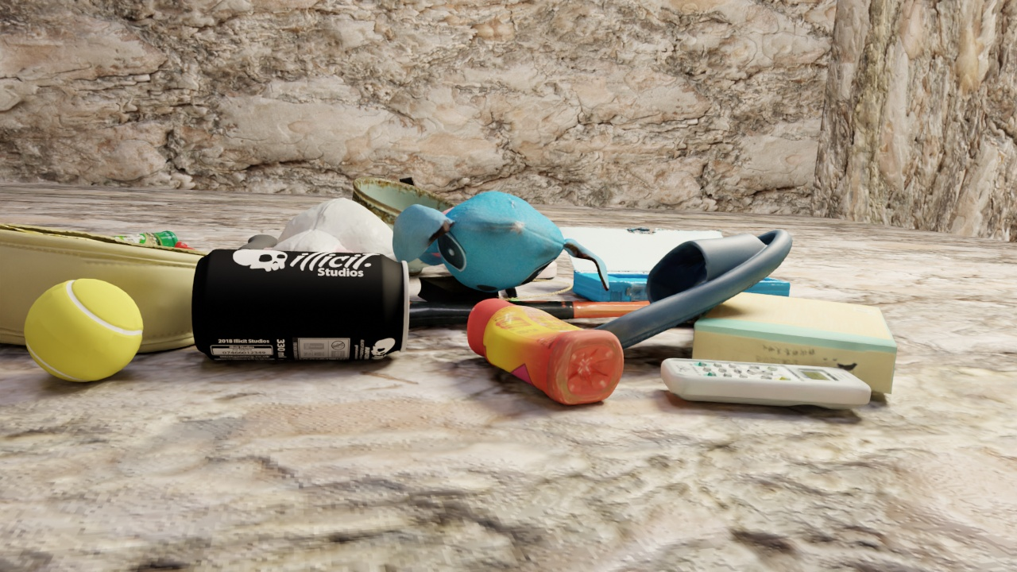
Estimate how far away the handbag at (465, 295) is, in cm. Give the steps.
Opposite edges: (419, 289), (570, 289)
Physical span across the line of sight ≈ 16.4 cm
Span in the image = 570 − 419 = 151 px
Focal length ≈ 730 px
Depth = focal length × physical span ÷ span in the image = 730 × 16.4 ÷ 151 = 79.3 cm
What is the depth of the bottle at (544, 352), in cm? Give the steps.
Opposite edges: (467, 330), (620, 378)
Physical span across the line of sight ≈ 11.6 cm
Span in the image = √((620 − 467)² + (378 − 330)²) = 160 px
Depth = focal length × physical span ÷ span in the image = 730 × 11.6 ÷ 160 = 52.9 cm
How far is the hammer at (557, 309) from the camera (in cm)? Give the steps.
Opposite edges: (409, 309), (637, 309)
Physical span across the line of sight ≈ 22.1 cm
Span in the image = 637 − 409 = 228 px
Depth = focal length × physical span ÷ span in the image = 730 × 22.1 ÷ 228 = 70.8 cm
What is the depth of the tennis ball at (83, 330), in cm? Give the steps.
Opposite edges: (23, 331), (142, 331)
Physical span across the line of sight ≈ 7.6 cm
Span in the image = 142 − 23 = 119 px
Depth = focal length × physical span ÷ span in the image = 730 × 7.6 ÷ 119 = 46.6 cm
